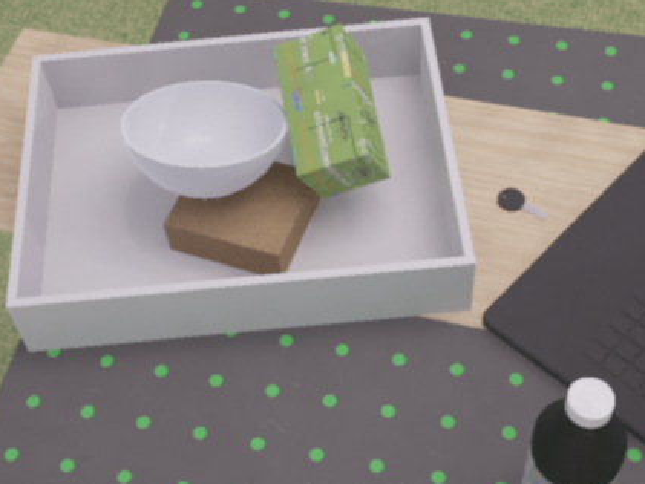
the spot at x=167, y=32 distance from lens - 1258 mm
the key located at x=517, y=202 z-depth - 1092 mm
farther item, the bottle located at x=572, y=469 vs the box located at x=331, y=112 - The box
the box located at x=331, y=112 to the bottle located at x=572, y=469 straight line - 386 mm
the spot at x=290, y=189 distance to camera - 1062 mm
